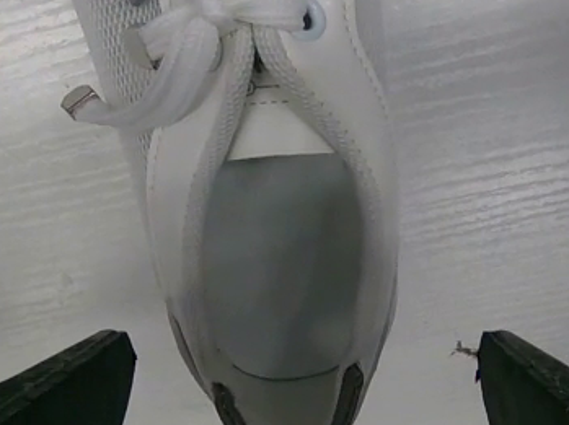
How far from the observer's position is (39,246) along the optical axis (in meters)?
0.220

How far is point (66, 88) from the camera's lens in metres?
0.208

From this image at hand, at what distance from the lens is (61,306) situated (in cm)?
22.5

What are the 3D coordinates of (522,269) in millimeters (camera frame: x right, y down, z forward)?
(85, 20, 221)

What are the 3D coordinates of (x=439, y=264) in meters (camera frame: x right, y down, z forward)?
(0.055, 0.018, 0.221)

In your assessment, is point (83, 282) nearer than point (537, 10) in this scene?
No

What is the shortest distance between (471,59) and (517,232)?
0.200 feet

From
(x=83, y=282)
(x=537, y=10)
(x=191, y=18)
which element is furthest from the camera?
(x=83, y=282)

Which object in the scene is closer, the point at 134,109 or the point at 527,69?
the point at 134,109

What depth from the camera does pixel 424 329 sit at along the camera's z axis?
0.227 m

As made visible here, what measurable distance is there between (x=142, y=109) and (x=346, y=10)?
4.6 cm

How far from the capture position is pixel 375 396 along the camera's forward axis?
234mm

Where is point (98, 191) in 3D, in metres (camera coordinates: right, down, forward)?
(-0.061, -0.007, 0.215)

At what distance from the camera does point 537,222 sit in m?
0.217

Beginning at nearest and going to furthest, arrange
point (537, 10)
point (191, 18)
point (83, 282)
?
point (191, 18) → point (537, 10) → point (83, 282)

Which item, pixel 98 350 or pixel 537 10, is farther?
pixel 537 10

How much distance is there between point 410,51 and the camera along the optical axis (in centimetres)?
20.4

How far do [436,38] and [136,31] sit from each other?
10.4 centimetres

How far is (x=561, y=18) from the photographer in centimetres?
20.1

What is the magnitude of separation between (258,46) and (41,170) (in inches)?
4.48

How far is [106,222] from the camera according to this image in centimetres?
21.8

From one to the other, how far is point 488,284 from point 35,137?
16.0cm

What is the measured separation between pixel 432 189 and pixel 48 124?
0.126 m
